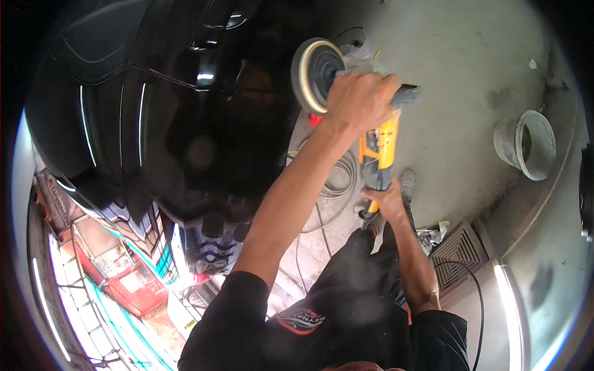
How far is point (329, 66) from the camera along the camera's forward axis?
35.7cm

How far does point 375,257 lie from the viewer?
627 mm

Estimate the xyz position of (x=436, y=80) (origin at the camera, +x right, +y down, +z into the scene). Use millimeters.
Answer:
(742, -657, 781)

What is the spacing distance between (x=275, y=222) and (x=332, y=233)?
4.315 feet

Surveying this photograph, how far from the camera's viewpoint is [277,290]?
8.085 ft

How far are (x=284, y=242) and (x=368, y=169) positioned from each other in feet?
0.774

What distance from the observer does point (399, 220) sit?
0.412m

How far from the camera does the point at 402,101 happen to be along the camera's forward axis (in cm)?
23.1

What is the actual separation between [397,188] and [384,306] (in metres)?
0.359

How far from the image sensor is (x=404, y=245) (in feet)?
1.301

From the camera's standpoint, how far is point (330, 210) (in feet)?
4.747

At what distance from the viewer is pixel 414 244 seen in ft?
1.267

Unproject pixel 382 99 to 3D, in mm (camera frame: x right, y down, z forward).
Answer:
(96, -122, 214)

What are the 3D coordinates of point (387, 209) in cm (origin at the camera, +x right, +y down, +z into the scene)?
(18.2, 4.0, 42.1)

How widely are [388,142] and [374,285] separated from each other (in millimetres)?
403

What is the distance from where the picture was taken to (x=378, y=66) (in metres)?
0.282

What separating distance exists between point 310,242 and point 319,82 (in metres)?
1.491
